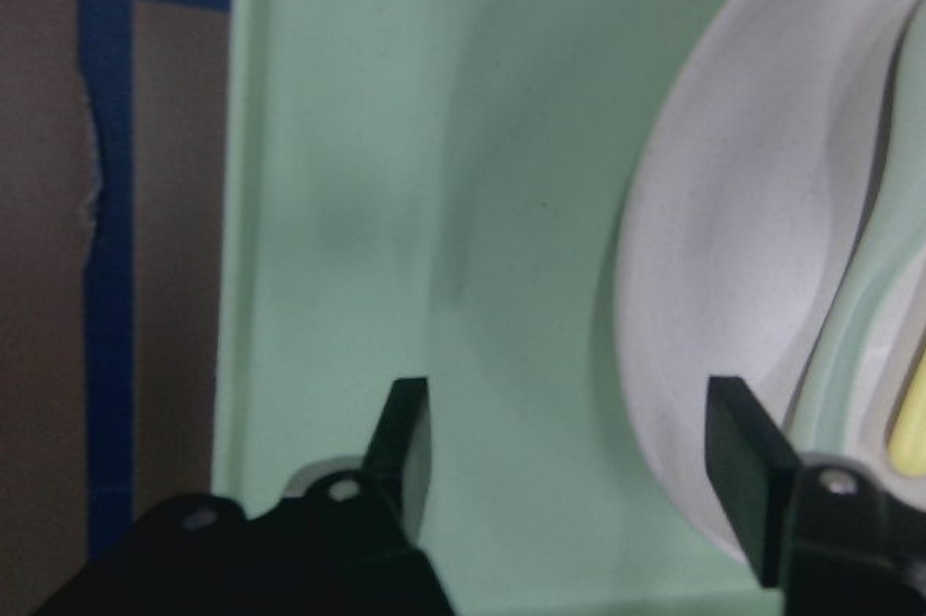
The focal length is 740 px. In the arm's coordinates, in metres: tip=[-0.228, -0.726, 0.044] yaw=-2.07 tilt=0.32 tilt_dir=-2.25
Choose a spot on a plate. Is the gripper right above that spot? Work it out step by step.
Plate: pixel (752, 175)
Spot straight below the gripper: (513, 349)
Offset right in the image ≈ 0.067 m
Offset up in the image ≈ 0.044 m
Image right, in the arm's axes = (cos(yaw), sin(yaw)) = (cos(-2.07), sin(-2.07)) = (-0.479, -0.878)
Image up, in the arm's axes = (-sin(yaw), cos(yaw)) = (0.878, -0.479)
Move = offset right × image right + offset up × image up = 0.067 × (-0.479, -0.878) + 0.044 × (0.878, -0.479) = (0.007, -0.080) m
New position = tip + move = (-0.228, -0.726) + (0.007, -0.080) = (-0.221, -0.806) m
Distance to move = √(0.007² + (-0.080)²) = 0.080 m
Lined up (within 0.02 m)? 0.080 ≥ 0.02, so no
